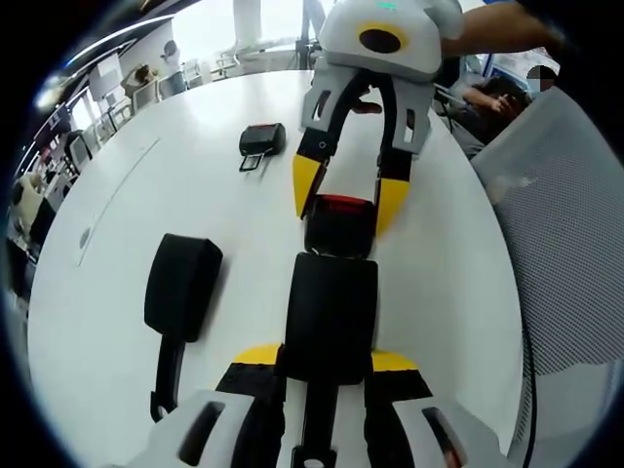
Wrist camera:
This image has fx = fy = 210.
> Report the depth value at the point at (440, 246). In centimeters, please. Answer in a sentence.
The point at (440, 246) lies at roughly 16.4 centimeters from the camera.
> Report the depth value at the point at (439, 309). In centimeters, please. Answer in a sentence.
The point at (439, 309) lies at roughly 13.7 centimeters from the camera.
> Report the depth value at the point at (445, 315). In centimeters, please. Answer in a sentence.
The point at (445, 315) lies at roughly 13.5 centimeters from the camera.
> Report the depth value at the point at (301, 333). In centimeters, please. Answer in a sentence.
The point at (301, 333) lies at roughly 10.6 centimeters from the camera.
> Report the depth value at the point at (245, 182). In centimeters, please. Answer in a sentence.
The point at (245, 182) lies at roughly 19.1 centimeters from the camera.
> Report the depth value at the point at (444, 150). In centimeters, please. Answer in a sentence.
The point at (444, 150) lies at roughly 24.4 centimeters from the camera.
